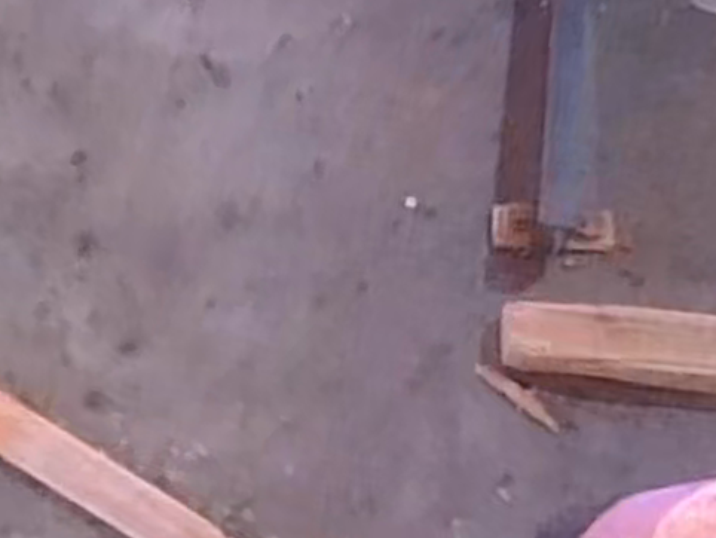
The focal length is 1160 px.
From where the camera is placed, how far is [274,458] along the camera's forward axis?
1328 mm

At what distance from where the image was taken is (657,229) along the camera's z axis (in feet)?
4.713

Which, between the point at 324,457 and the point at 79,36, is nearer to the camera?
the point at 324,457

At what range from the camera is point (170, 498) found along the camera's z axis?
1.286m

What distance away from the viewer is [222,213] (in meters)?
1.450

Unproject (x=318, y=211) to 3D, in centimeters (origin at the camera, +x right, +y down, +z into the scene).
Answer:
(-5.0, -7.2, 146.2)

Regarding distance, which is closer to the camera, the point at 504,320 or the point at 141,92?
the point at 504,320

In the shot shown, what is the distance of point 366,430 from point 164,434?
23.1 cm

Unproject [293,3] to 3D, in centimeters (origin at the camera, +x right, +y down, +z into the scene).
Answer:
(-8.9, -36.5, 157.6)

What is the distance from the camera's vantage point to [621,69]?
5.159 feet

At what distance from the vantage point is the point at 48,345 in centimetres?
134.6

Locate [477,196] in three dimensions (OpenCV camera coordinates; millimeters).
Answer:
(152, -92, 1484)

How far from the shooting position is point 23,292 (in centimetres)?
138.0

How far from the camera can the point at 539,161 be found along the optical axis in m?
1.504

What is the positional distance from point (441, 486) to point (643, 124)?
559mm

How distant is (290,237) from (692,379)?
503mm

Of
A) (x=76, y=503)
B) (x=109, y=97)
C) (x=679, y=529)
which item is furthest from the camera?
(x=109, y=97)

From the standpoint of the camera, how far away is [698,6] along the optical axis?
5.293 ft

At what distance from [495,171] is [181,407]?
1.644ft

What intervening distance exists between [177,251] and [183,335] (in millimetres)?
113

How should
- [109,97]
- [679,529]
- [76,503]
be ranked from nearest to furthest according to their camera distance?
[679,529]
[76,503]
[109,97]

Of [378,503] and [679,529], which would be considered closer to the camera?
[679,529]

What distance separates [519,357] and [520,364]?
10 millimetres
